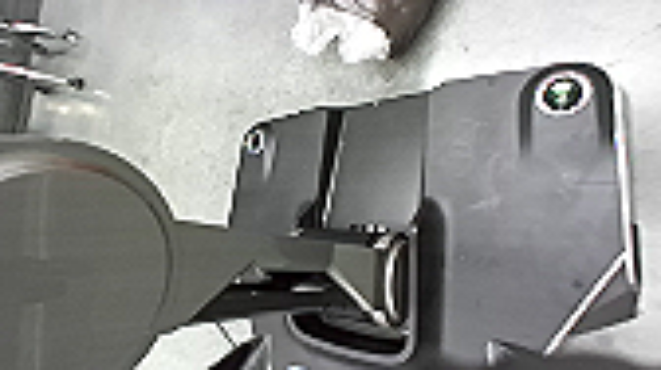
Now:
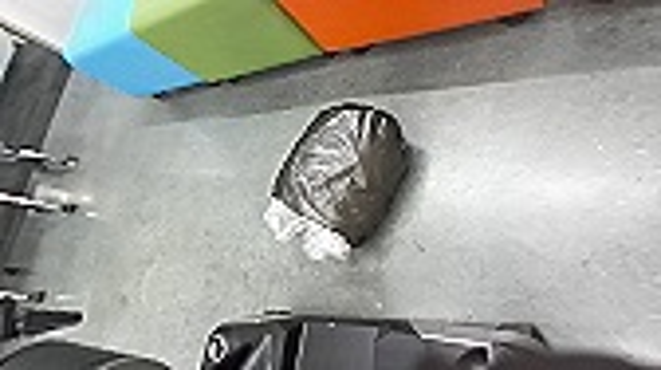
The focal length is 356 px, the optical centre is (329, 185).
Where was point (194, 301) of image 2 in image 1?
[218, 147]
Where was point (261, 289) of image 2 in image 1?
hidden
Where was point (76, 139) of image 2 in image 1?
[73, 12]
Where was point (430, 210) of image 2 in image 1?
[479, 6]
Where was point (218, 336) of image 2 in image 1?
[257, 132]
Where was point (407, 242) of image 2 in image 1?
[449, 44]
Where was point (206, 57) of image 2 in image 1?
out of view
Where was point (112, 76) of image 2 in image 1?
out of view
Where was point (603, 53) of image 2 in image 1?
out of view
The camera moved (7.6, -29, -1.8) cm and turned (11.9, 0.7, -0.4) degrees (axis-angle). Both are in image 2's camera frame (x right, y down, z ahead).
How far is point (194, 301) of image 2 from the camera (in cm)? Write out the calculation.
Match in image 1: (218, 147)
Lens distortion: small
Corrected for the turn = (218, 147) rotated by (-11.9, -0.7, 0.4) degrees = (213, 220)
Disparity in y = 220 - 301 = -81 px
Pixels from centre = 220 - 185 = 35 px
Depth = (focal length × move down - pixels from centre × move ahead) / disparity = (356 × (-29) - 35 × (-1.8)) / (-81) = (-10324 - (-63)) / (-81) = -10261 / (-81) = 126.7 cm
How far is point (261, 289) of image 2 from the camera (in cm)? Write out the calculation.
Match in image 1: hidden, so can't triangulate
Depth ≈ 110.3 cm
